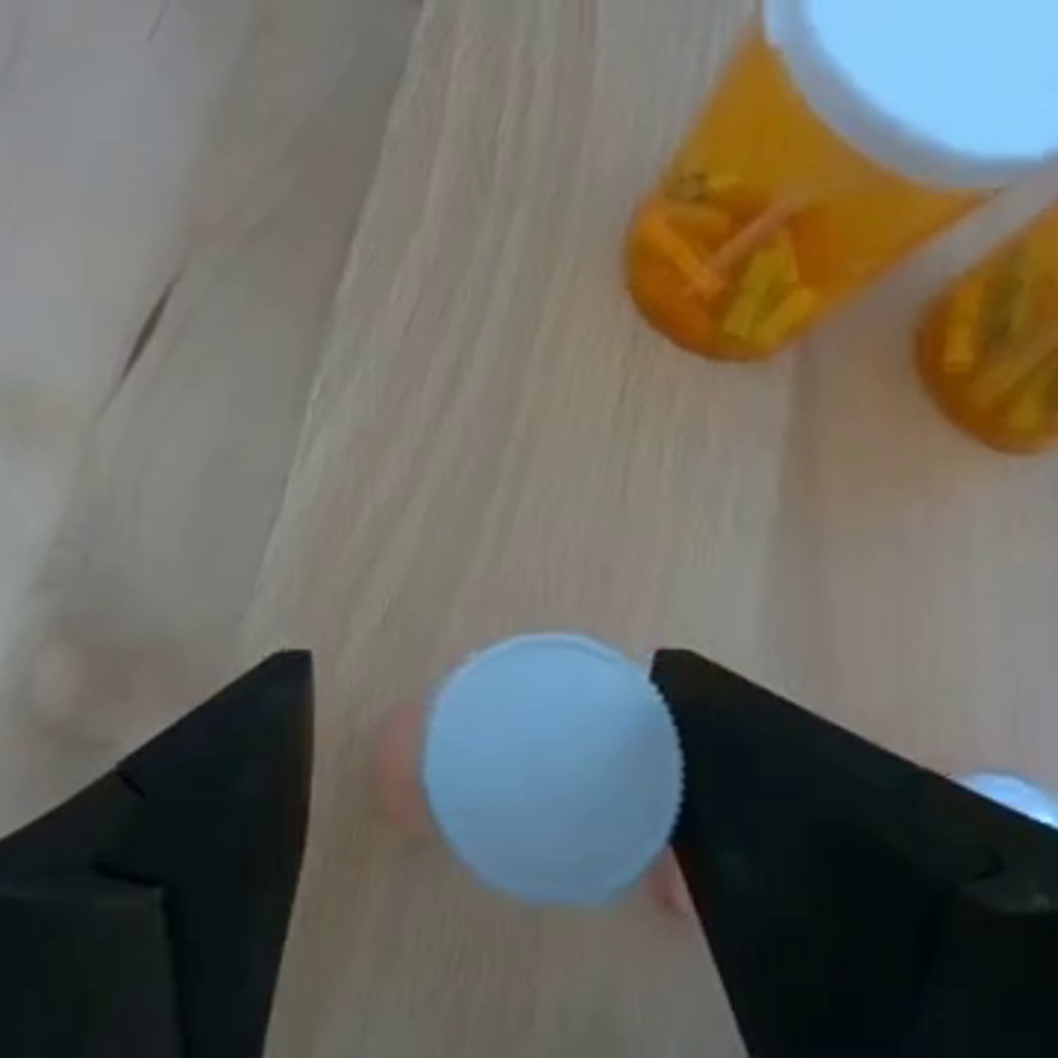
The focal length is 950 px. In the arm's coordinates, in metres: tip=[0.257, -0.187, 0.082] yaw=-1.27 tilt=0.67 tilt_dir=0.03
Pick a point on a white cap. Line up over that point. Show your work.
White cap: at (959, 86)
Going straight down, the gripper lands at: (478, 703)
Error right in the image: about 0.056 m
Error up in the image: about 0.074 m
Image right, in the arm's axes = (cos(yaw), sin(yaw)) = (cos(-1.27), sin(-1.27)) = (0.296, -0.955)
Image up, in the arm's axes = (-sin(yaw), cos(yaw)) = (0.955, 0.296)
Move = error right * image right + error up * image up = 0.056 * (0.296, -0.955) + 0.074 * (0.955, 0.296) = (0.087, -0.032) m
Target = tip + move = (0.257, -0.187) + (0.087, -0.032) = (0.344, -0.219) m
Length of the move = sqrt(0.087^2 + (-0.032)^2) = 0.093 m
Already lined up (within 0.02 m)? 0.093 >= 0.02, so no
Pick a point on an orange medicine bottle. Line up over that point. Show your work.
Orange medicine bottle: at (894, 104)
Going straight down, the gripper lands at: (478, 703)
Error right in the image: about 0.047 m
Error up in the image: about 0.070 m
Image right, in the arm's axes = (cos(yaw), sin(yaw)) = (cos(-1.27), sin(-1.27)) = (0.296, -0.955)
Image up, in the arm's axes = (-sin(yaw), cos(yaw)) = (0.955, 0.296)
Move = error right * image right + error up * image up = 0.047 * (0.296, -0.955) + 0.070 * (0.955, 0.296) = (0.081, -0.024) m
Target = tip + move = (0.257, -0.187) + (0.081, -0.024) = (0.338, -0.211) m
Length of the move = sqrt(0.081^2 + (-0.024)^2) = 0.084 m
Already lined up (within 0.02 m)? 0.084 >= 0.02, so no
